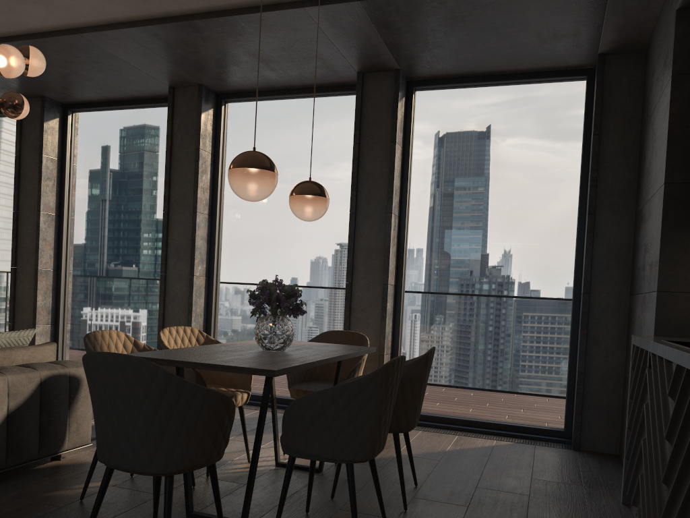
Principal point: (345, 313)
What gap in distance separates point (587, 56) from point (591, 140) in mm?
634

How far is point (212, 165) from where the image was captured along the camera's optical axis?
5847mm

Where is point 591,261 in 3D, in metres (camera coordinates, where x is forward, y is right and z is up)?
(4.54, 1.88, 0.40)

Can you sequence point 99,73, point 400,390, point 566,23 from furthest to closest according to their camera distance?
point 99,73, point 566,23, point 400,390

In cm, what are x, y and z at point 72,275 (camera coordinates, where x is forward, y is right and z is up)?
(651, -298, 42)

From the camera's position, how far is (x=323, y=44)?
459cm

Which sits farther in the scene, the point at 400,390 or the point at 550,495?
the point at 550,495

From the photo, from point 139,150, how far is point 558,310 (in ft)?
14.6

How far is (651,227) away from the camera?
12.0 feet

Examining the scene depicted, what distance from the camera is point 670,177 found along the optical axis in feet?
10.8

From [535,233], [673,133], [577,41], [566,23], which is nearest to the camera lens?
[673,133]

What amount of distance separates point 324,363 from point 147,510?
1.11m

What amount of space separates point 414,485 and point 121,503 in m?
1.60

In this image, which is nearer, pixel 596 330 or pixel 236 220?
pixel 596 330

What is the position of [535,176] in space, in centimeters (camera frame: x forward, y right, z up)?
(492, 157, 113)

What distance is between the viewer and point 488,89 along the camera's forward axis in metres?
5.04

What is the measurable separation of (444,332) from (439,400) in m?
0.60

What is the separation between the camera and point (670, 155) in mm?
3296

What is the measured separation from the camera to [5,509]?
279 centimetres

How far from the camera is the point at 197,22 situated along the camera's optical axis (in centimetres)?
432

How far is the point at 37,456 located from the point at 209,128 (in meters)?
3.57

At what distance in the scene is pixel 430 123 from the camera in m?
5.21

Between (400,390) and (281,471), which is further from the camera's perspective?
(281,471)
